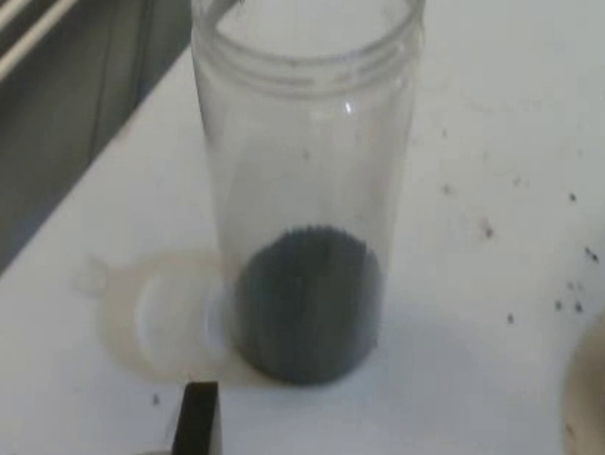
Between the spot at (539, 58) and the jar seen at (308, 150), which is nearer the lens?
the jar seen at (308, 150)
From where this photo was taken, how far away is the spot at (90, 231)?
~16.4 inches
Work out how far the spot at (242, 117) is from the camera's viewpoint.
~9.2 inches
What is the true 3D distance from the spot at (407, 343) to the jar seen at (308, 150)?
~6.3 inches
Give the depth of the spot at (280, 254) relative to the camera.
~11.3 inches
what depth is the spot at (407, 343) at
~14.9 inches
Based on this photo, what's the distance between the spot at (122, 114) and the spot at (560, 162)?
~21.4 inches
